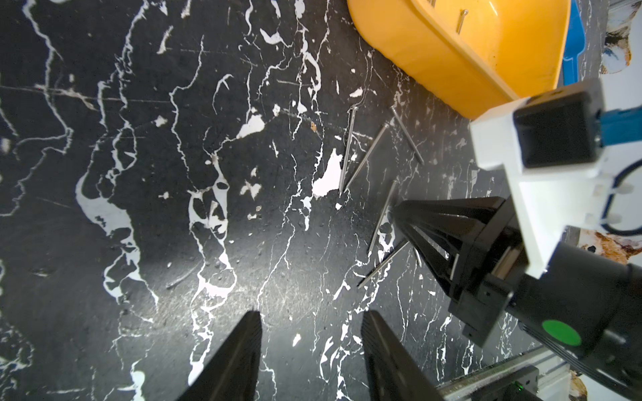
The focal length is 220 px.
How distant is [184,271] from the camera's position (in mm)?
147

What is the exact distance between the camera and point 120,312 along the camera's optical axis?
0.134 meters

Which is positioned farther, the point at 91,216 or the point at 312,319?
the point at 312,319

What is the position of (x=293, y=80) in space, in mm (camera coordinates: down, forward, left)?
(-83, 172, 16)

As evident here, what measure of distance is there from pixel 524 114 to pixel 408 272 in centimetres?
17.9

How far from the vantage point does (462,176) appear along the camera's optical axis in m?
0.277

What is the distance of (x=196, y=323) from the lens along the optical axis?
0.153m

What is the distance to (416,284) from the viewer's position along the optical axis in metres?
0.252

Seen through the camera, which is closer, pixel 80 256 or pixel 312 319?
pixel 80 256

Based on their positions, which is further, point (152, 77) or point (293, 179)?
point (293, 179)

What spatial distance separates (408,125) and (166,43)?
0.210m

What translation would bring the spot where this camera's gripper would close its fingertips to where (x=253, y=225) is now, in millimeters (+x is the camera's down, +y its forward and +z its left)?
(-30, 70, 44)

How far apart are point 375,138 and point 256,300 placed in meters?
0.166

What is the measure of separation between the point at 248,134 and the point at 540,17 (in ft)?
1.124

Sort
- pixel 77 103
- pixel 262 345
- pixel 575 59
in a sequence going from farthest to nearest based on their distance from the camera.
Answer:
1. pixel 575 59
2. pixel 262 345
3. pixel 77 103

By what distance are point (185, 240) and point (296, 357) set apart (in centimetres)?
12.9

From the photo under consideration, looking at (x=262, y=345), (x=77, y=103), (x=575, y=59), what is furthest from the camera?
(x=575, y=59)

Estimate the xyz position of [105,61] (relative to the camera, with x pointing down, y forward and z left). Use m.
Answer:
(-0.069, 0.123, 0.115)

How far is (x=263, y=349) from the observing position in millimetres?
176

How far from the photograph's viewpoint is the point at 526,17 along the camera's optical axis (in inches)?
10.15

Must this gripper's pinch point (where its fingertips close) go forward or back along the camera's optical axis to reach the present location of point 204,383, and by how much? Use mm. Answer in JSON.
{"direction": "back", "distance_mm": 36}

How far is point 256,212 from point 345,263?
9.4cm

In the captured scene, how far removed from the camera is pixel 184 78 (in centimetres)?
14.0

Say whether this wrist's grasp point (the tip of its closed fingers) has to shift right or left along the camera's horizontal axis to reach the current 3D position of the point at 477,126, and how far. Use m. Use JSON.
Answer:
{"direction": "right", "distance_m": 0.090}

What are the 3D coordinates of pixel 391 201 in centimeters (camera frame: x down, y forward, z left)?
(0.5, 22.6, -7.8)

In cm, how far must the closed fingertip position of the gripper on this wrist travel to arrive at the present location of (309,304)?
10.3

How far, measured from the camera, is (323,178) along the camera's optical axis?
7.46 inches
